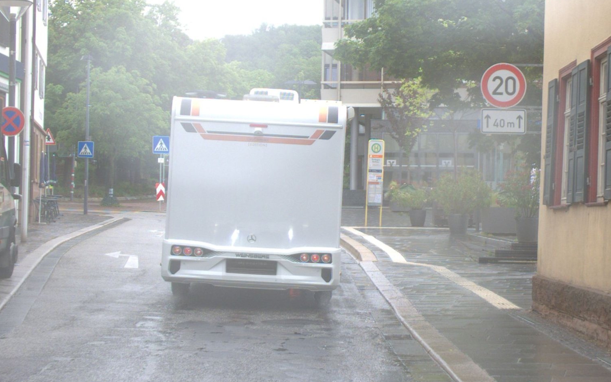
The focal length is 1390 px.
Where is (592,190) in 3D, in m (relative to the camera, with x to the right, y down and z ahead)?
(3.08, -0.01, 14.86)

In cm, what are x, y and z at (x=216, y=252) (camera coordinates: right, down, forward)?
(-110, 75, 1702)

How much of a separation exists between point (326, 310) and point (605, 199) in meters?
4.23

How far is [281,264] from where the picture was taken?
17.0 m

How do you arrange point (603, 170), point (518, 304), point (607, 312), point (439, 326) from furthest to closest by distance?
point (518, 304), point (439, 326), point (603, 170), point (607, 312)

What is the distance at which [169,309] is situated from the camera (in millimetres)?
17068

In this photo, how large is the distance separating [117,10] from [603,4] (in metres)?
64.1

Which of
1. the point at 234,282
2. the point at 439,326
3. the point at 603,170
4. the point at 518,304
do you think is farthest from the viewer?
the point at 518,304

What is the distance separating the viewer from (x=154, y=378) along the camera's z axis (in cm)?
1084

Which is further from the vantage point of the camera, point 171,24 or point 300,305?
point 171,24

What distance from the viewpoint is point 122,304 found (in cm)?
1727

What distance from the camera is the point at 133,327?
14916 millimetres

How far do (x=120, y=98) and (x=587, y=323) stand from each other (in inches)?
1916

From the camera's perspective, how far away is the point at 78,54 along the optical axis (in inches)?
2926

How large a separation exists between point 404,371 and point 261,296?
545 centimetres

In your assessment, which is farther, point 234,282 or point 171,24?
point 171,24

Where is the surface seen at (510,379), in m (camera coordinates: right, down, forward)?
(1.67, 1.52, 11.27)

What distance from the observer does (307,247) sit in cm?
1712

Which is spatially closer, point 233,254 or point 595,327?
point 595,327

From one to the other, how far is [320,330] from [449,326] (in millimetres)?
1545

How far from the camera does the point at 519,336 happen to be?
47.2 ft

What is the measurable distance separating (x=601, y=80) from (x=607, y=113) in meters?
3.41

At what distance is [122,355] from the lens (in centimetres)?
1245
